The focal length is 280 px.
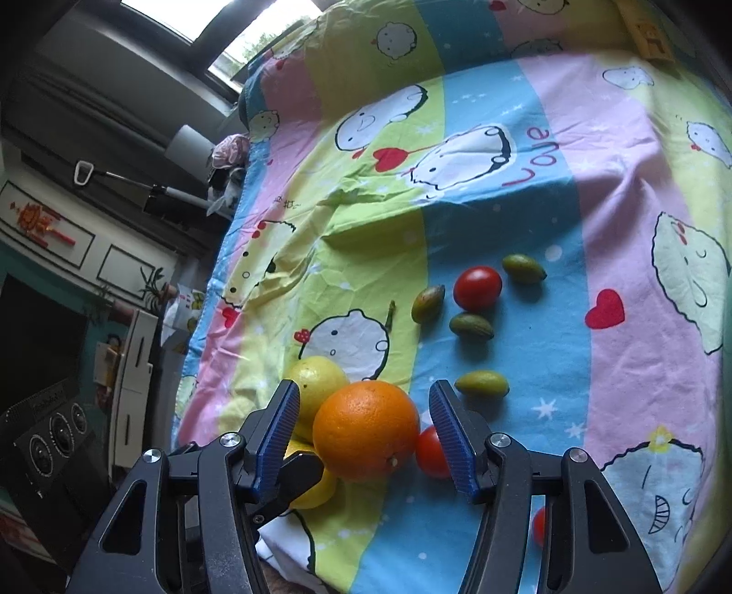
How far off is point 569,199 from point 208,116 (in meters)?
1.411

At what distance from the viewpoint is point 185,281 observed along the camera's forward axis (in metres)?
1.862

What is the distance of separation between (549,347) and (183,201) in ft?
4.728

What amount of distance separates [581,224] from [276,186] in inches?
17.88

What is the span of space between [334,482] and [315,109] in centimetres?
58.7

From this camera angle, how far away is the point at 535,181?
15.2cm

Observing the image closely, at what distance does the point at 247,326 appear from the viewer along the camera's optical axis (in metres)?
0.330

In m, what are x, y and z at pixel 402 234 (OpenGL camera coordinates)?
(0.031, 0.062, -0.218)

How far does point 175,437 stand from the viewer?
336 mm

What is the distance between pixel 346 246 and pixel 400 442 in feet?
0.566

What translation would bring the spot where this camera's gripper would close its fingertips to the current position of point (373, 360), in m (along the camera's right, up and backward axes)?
(0.006, 0.000, -0.085)

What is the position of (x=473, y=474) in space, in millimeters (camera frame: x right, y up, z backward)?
(31, -46, -66)

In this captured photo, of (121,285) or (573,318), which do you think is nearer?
(573,318)

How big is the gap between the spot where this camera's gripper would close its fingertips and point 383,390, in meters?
0.022

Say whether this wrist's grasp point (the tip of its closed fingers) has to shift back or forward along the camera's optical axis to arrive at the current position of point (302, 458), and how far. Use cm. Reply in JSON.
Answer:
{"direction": "back", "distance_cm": 2.4}

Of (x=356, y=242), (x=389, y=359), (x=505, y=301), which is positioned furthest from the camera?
(x=356, y=242)

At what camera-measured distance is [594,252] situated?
0.429ft

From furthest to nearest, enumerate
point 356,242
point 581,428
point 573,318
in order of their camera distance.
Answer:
point 356,242
point 573,318
point 581,428

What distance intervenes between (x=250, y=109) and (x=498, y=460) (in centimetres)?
70.4

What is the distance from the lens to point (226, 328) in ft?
1.177

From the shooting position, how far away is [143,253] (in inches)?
69.97

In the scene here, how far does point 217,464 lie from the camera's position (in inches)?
2.48

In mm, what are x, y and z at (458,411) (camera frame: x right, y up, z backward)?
(34, -35, -92)

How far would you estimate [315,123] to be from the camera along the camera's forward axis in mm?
444

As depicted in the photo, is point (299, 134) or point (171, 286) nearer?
point (299, 134)

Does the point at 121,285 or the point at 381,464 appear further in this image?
the point at 121,285

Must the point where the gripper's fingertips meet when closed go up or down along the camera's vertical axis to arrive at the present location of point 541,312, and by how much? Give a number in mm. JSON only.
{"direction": "up", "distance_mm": 37}
